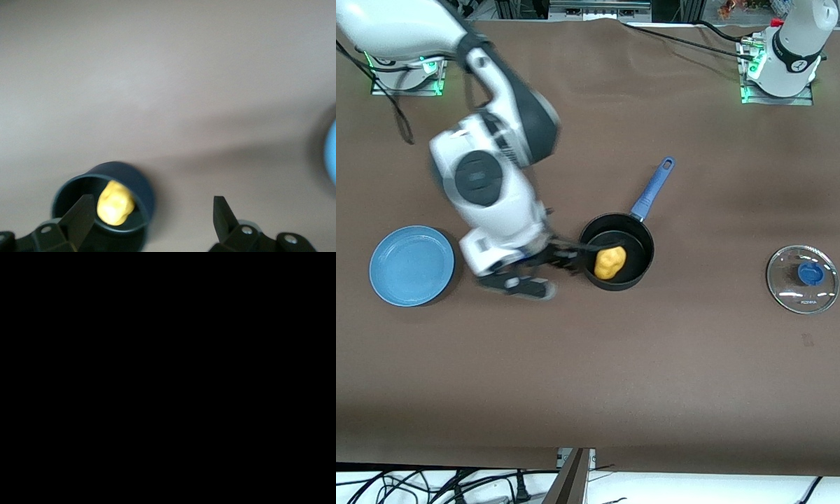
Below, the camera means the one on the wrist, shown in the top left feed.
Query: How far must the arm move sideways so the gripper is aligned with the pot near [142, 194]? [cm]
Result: left: 3
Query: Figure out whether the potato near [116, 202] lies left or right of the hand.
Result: left
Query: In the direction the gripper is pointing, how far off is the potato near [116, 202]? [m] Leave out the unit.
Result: 0.18
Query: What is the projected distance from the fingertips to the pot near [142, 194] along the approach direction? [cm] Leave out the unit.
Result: 17
